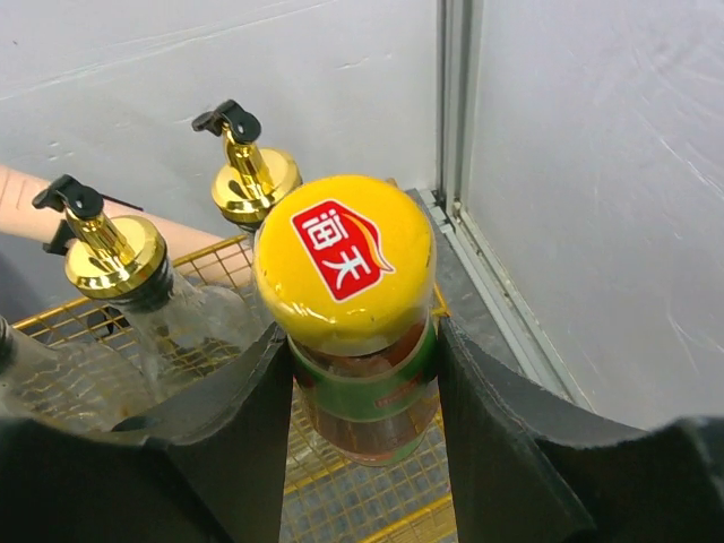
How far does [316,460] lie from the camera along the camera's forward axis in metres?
0.381

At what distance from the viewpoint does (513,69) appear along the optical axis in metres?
0.385

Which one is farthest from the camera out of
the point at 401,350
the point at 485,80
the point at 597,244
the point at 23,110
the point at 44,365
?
the point at 485,80

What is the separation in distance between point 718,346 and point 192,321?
28.3 cm

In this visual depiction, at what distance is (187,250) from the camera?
1.020 feet

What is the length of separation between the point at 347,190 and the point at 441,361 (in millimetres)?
64

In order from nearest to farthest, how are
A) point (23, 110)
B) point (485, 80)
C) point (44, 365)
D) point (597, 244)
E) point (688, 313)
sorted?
point (44, 365)
point (688, 313)
point (597, 244)
point (23, 110)
point (485, 80)

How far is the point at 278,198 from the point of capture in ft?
0.601

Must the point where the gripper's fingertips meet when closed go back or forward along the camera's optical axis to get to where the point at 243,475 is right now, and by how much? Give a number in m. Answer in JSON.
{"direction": "back", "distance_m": 0.066}

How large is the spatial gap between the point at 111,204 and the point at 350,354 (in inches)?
10.47

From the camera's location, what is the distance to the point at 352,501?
39.0cm

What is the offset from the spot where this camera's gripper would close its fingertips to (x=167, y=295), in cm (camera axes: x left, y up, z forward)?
(8.0, 0.8, 4.9)

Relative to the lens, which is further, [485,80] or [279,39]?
[485,80]

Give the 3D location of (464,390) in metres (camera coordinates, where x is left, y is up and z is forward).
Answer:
(-0.021, -0.025, 0.101)

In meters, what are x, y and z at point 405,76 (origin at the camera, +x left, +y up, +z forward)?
(-0.042, 0.189, 0.471)

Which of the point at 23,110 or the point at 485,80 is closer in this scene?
the point at 23,110

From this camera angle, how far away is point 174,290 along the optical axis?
0.201m

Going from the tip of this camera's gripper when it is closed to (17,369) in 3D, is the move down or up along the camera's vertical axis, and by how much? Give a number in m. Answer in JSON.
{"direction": "down", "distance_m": 0.021}

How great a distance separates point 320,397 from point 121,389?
150 mm

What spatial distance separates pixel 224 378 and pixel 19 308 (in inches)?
22.02

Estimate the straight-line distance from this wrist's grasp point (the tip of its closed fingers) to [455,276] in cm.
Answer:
37.2

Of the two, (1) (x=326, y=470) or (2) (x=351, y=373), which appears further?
(1) (x=326, y=470)

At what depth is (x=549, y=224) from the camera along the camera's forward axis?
41.7cm

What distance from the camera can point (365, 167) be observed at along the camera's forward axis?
0.544m

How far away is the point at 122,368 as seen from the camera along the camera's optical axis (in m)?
0.233

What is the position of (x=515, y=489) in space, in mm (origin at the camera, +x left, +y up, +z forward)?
(-21, -30, 66)

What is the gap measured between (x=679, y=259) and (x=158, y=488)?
1.007ft
